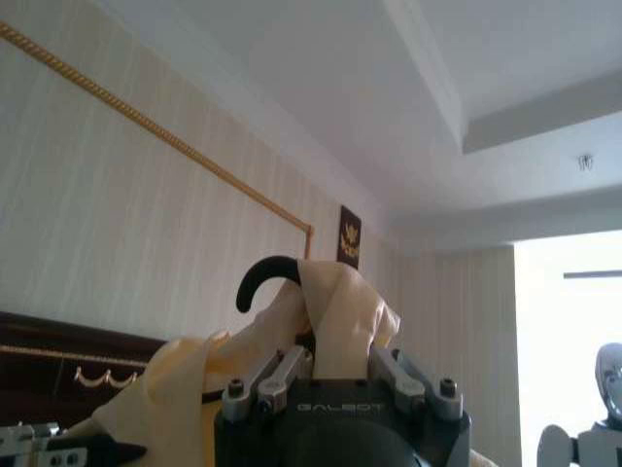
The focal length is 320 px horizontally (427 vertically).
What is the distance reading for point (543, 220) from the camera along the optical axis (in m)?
2.821

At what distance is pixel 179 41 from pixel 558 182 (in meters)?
2.880

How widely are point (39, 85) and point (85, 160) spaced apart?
261mm

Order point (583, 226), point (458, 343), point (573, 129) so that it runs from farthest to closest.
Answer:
point (458, 343) → point (583, 226) → point (573, 129)

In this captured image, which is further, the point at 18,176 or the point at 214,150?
the point at 214,150

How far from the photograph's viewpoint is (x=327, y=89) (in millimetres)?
2080

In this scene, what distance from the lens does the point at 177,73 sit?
1760 millimetres

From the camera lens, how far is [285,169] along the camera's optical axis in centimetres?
236.5

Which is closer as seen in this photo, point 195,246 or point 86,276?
point 86,276

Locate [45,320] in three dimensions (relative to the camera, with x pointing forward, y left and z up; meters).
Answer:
(1.224, 1.051, -0.236)

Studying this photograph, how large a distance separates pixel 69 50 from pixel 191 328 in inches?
44.19

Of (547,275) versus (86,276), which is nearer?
(86,276)

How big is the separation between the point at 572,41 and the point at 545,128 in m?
0.456

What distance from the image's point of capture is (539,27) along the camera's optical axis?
166.4 cm

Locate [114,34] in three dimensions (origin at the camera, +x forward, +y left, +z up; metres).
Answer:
(1.524, 0.973, 0.749)

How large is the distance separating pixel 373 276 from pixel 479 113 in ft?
4.827

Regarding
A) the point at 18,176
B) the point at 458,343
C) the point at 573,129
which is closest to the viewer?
the point at 18,176

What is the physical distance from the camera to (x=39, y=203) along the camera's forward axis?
1270mm

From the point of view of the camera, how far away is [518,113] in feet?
7.096

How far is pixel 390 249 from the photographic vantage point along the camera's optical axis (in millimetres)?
3549

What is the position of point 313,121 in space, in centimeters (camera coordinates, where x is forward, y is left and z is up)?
(235.7, 0.5, 66.4)

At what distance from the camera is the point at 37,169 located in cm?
127.2

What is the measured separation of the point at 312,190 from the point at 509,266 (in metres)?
2.012
